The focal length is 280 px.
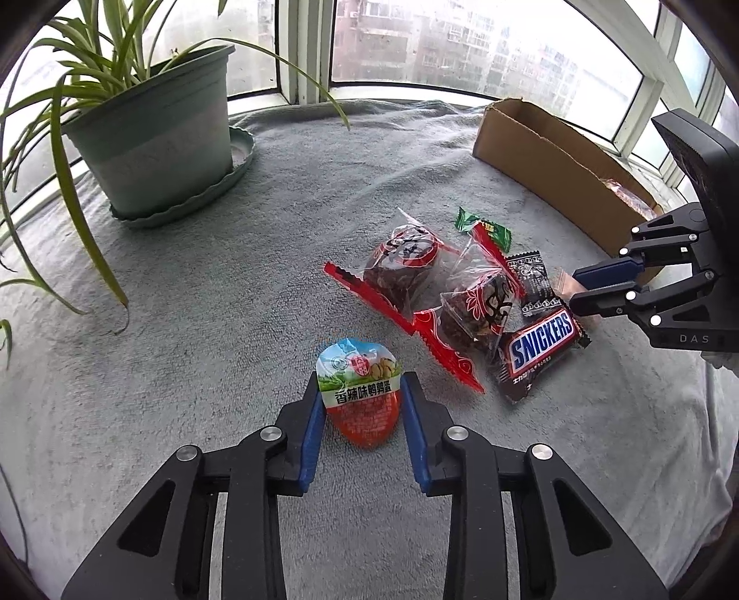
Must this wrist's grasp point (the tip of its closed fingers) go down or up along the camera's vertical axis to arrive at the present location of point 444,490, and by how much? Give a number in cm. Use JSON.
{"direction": "down", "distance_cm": 1.7}

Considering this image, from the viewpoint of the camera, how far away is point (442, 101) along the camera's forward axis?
1.042 feet

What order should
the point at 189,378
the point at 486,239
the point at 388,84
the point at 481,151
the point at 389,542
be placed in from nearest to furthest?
the point at 389,542
the point at 189,378
the point at 486,239
the point at 481,151
the point at 388,84

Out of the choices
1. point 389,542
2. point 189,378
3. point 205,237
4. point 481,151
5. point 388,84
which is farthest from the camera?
point 388,84

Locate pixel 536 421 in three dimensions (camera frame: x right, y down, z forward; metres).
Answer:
(0.095, 0.063, 0.127)

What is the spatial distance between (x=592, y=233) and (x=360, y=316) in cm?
25.7

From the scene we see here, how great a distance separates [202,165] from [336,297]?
14.4cm

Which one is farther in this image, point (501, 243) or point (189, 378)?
point (501, 243)

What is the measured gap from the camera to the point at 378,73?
300 millimetres

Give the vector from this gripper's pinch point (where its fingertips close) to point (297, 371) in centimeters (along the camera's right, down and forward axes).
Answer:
(-3.2, -0.3, 0.2)

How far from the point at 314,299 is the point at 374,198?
0.309 feet

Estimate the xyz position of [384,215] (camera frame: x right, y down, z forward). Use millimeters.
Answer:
(15, -64, 193)

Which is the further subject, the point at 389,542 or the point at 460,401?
the point at 460,401

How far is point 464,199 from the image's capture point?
0.707ft

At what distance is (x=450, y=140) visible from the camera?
268 mm

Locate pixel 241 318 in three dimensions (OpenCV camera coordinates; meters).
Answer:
(-0.066, 0.006, 0.144)

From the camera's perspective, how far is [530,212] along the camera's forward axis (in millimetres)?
221

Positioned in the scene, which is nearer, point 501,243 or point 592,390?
point 592,390

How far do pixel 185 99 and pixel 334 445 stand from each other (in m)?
0.214

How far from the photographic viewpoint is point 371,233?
0.599 ft

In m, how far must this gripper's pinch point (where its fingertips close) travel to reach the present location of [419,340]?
0.038

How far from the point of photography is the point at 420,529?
0.098 meters

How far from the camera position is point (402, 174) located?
21.2cm

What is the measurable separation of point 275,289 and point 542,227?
0.745 feet

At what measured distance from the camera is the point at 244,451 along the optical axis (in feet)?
0.221

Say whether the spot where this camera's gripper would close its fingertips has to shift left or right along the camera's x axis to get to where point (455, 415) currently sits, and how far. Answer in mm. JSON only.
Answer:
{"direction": "right", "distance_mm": 45}

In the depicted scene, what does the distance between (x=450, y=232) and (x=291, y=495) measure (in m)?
0.184
